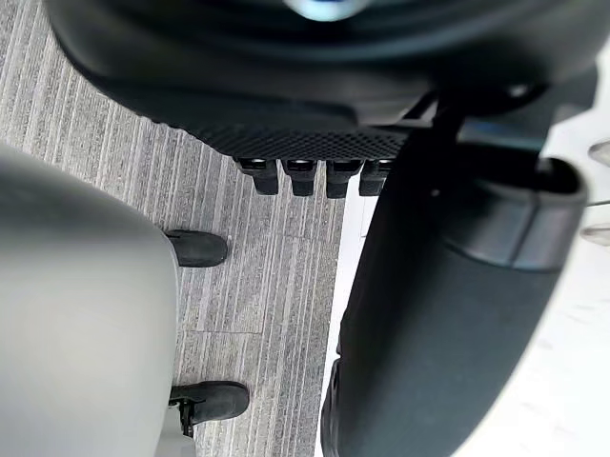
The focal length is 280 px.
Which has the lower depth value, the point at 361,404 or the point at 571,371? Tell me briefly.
Should be the point at 361,404.
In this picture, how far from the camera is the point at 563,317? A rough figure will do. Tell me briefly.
Estimated at 23 cm.
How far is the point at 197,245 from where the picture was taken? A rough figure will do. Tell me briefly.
Looks like 52 cm.
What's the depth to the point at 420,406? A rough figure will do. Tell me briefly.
The camera is 5 cm from the point at 420,406.
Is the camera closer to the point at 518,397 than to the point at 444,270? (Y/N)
N.
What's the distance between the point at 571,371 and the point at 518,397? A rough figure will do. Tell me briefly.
It comes to 5 cm.
